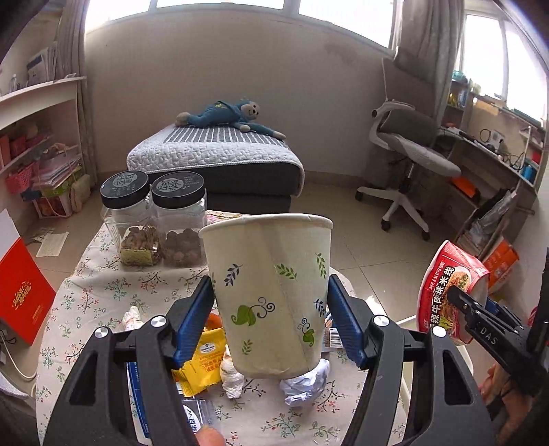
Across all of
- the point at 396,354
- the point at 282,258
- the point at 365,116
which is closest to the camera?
the point at 396,354

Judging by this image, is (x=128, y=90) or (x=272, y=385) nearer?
(x=272, y=385)

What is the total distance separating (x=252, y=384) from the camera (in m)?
0.23

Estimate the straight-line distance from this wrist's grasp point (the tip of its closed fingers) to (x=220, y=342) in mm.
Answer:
181

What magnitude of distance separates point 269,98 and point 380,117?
2.134 ft

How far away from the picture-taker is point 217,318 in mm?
292

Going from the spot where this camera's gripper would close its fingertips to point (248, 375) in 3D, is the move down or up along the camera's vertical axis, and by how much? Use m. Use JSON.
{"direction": "down", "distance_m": 0.043}

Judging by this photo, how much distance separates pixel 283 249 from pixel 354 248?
0.91m

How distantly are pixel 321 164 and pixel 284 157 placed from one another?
0.82m

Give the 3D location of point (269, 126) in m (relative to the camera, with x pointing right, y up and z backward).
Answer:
(-0.003, 0.579, -1.121)

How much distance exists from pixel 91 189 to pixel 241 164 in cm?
110.0

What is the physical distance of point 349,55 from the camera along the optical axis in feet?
2.90

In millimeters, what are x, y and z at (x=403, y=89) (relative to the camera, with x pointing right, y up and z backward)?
(823, 850, -905)

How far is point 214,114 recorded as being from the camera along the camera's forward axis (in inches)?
30.08

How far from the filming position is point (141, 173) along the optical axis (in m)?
0.31

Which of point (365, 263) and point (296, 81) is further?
point (296, 81)

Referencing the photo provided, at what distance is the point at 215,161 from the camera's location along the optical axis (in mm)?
568

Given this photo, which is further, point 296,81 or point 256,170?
point 296,81

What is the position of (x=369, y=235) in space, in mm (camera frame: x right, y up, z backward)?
(504, -44, -1001)

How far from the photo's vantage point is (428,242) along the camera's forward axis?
104.6cm

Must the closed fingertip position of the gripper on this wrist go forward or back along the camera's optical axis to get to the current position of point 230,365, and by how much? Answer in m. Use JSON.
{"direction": "forward", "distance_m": 0.084}

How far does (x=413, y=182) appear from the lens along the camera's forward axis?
132.5 centimetres

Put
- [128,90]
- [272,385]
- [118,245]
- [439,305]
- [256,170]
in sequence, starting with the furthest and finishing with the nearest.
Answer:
[128,90] → [256,170] → [118,245] → [272,385] → [439,305]

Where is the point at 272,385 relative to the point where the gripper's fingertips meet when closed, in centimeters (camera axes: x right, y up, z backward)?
(0.3, -18.2, -10.1)

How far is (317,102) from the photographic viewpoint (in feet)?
3.50

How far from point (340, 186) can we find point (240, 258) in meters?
1.46

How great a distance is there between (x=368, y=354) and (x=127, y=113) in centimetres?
134.8
